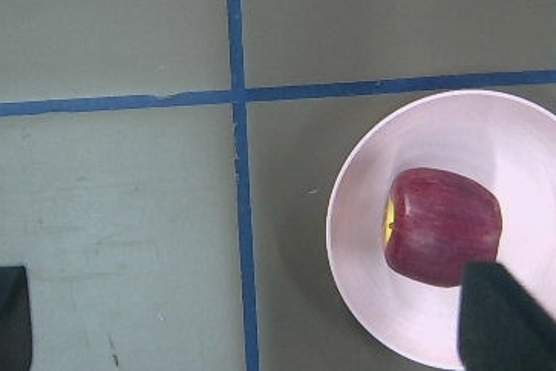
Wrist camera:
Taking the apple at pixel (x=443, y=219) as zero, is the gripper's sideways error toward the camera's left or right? left
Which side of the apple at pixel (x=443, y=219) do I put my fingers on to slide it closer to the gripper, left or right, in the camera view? right
